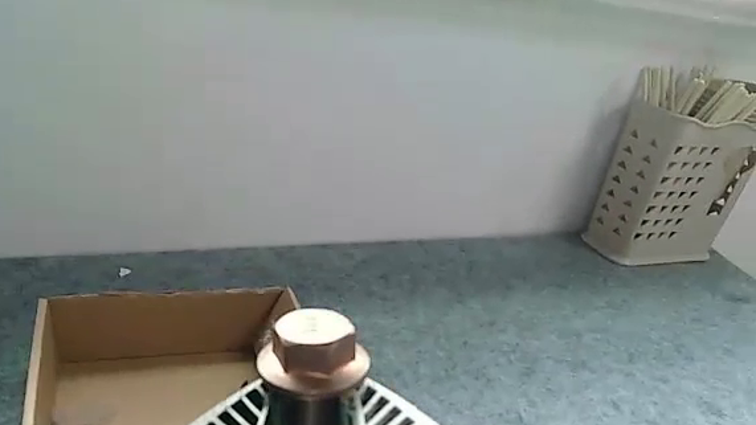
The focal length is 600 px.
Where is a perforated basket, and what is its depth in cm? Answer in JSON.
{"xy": [678, 175], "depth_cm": 58.8}
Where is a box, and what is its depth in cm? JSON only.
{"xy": [127, 366], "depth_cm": 38.1}
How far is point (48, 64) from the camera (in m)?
0.40
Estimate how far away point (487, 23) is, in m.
0.50
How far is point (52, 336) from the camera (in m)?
0.35
